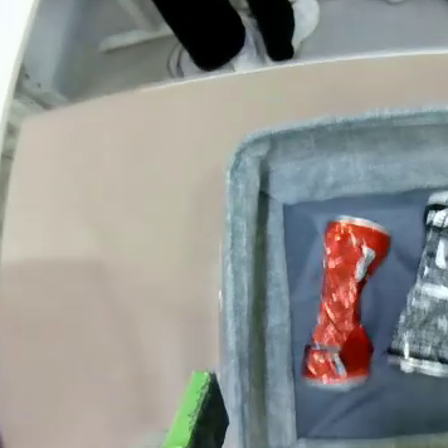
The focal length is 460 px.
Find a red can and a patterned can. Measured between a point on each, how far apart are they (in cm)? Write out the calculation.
Red can: at (340, 316), depth ≈ 32.3 cm
Patterned can: at (441, 285), depth ≈ 30.9 cm
Difference in the image plane ≈ 7.5 cm
Depth difference = 32.3 − 30.9 = 1.4 cm
Distance = √(difference in the image plane² + depth difference²) = √(7.5² + 1.4²) = 7.6 cm
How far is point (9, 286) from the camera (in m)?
0.464
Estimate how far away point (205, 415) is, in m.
0.127
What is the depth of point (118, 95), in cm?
48.6
